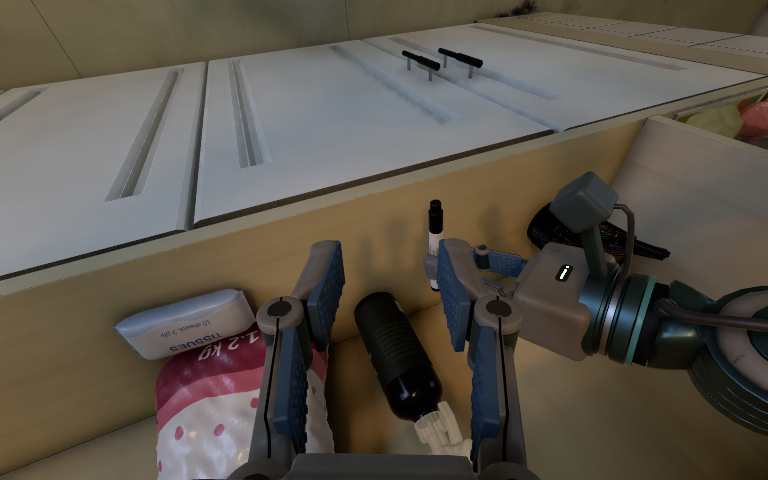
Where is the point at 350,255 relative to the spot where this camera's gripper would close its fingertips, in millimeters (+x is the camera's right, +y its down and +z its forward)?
(-41, 1, 220)

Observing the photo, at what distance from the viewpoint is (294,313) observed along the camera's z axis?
3.90 inches

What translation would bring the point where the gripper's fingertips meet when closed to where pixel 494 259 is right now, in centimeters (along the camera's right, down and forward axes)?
(10.1, 0.1, 15.2)

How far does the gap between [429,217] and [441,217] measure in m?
0.011

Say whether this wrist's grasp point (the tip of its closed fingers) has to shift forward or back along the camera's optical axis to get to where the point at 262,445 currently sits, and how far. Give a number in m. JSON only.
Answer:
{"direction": "back", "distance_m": 0.064}

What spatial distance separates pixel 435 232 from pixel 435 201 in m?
0.031

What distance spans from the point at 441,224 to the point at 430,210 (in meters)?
0.018

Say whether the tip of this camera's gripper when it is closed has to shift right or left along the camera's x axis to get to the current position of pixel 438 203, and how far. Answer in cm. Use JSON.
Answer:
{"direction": "right", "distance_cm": 4.6}

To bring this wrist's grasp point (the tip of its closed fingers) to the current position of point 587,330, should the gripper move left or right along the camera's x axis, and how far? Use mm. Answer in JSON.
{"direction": "right", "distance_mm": 131}

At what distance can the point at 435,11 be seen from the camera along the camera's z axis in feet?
3.334

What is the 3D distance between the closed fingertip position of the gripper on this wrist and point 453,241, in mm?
32

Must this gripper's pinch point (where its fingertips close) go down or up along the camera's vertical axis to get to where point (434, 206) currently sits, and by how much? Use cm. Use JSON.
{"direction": "up", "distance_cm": 4.6}

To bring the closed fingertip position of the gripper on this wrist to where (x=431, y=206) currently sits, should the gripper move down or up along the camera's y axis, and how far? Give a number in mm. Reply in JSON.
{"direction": "up", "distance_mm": 47}

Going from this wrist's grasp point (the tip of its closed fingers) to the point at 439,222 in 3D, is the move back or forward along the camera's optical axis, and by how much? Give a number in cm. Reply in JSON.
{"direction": "forward", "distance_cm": 14.6}

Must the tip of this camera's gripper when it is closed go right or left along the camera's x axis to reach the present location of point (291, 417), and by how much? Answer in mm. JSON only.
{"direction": "left", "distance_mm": 25}

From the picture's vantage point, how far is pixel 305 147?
0.397 metres

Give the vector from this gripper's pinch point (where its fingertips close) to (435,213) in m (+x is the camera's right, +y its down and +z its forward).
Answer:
(0.043, -0.041, 0.140)

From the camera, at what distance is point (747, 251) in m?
0.357

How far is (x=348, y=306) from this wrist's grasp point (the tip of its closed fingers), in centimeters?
29.1

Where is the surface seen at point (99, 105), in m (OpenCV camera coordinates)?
(-0.540, -0.255, 0.584)
